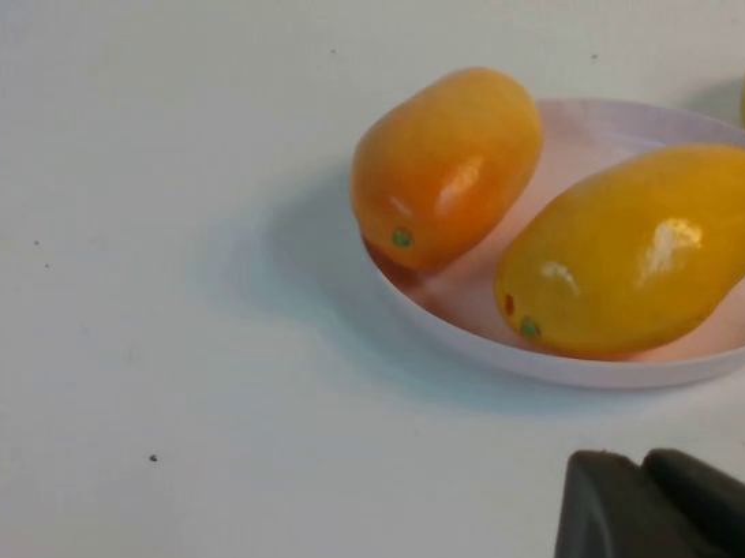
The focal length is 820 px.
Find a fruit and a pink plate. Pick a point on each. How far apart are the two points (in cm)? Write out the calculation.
Fruit: at (448, 160), depth ~ 30.2 cm
Pink plate: at (591, 135), depth ~ 39.7 cm
Gap across the image ~ 9.0 cm
Depth gap = 39.7 - 30.2 = 9.5 cm
Total distance = sqrt(gap across the image**2 + depth gap**2) = sqrt(9.0**2 + 9.5**2) = 13.1 cm
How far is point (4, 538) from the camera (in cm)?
26.6
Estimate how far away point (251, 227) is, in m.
0.385
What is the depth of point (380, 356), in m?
0.309
